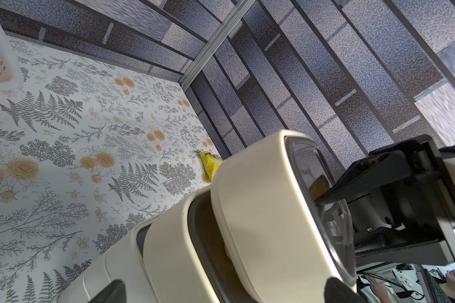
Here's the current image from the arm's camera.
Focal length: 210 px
**In the photo, does the floral table cover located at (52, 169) appear to the left of the hand? Answer yes or no.**
Yes

**What forward advance puts the fingertips level with the floral table cover in millimeters?**
290 millimetres

